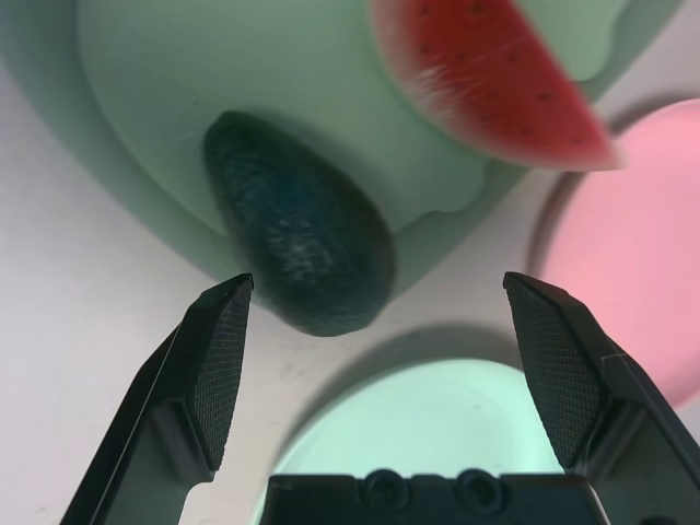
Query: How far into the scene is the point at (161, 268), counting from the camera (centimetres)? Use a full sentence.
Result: Along the camera's viewing axis, the point at (161, 268) is 18.8 centimetres out.
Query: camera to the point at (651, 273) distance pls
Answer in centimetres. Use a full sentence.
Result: From where the picture was taken, the point at (651, 273) is about 25.7 centimetres away.
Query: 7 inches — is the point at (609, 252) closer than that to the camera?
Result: no
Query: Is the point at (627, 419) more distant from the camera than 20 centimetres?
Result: no
